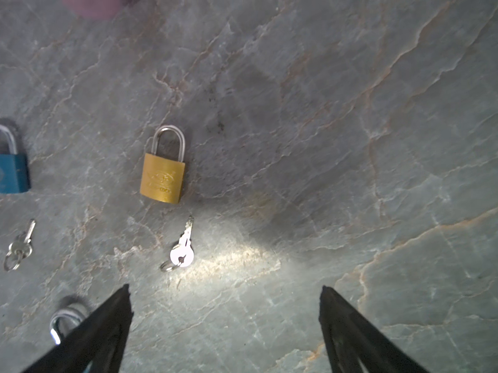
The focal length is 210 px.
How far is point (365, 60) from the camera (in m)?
0.11
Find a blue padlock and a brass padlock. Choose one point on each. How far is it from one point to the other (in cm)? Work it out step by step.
Blue padlock: pixel (5, 167), depth: about 13.5 cm
Brass padlock: pixel (162, 171), depth: about 12.2 cm
Offset in the image plane: about 10.6 cm
Depth offset = 13.5 - 12.2 = 1.3 cm
Total distance = sqrt(offset in the image plane^2 + depth offset^2) = sqrt(10.6^2 + 1.3^2) = 10.7 cm
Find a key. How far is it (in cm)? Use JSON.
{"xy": [181, 253], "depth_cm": 14.1}
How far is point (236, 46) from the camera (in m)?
0.12
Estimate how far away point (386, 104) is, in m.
0.11
